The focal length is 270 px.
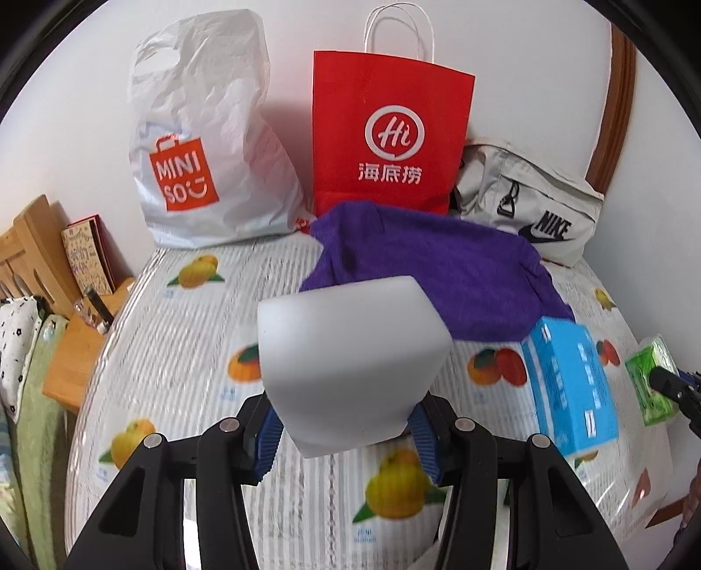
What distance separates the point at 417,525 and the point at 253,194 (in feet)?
1.27

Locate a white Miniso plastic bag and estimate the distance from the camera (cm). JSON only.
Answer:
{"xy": [206, 144], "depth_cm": 22.8}

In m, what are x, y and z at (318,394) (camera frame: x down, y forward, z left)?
(0.025, 0.071, 0.008)

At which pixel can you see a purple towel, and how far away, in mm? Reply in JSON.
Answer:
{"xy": [438, 271], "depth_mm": 357}

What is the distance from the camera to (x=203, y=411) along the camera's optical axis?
0.21m

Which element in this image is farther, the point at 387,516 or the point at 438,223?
the point at 438,223

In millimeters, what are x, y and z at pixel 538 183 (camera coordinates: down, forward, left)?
(-205, 335, -324)

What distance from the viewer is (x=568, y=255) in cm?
40.0

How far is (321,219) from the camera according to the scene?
1.183ft

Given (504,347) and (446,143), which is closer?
(504,347)

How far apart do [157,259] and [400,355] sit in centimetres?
42.6

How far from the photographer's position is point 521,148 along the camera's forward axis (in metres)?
0.31

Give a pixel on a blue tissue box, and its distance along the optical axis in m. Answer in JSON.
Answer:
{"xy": [570, 386], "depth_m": 0.187}

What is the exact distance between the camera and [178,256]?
1.146 ft

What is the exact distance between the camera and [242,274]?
0.33 meters

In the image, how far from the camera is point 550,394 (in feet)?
0.68

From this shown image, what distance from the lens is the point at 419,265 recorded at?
0.36 meters

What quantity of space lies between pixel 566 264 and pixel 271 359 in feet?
1.97

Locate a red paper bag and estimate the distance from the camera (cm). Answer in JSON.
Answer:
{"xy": [391, 135], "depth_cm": 32.0}

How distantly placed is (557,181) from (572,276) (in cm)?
19.6

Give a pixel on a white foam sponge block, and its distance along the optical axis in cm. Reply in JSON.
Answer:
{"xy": [351, 359], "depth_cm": 6.7}

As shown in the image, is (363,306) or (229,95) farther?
(229,95)
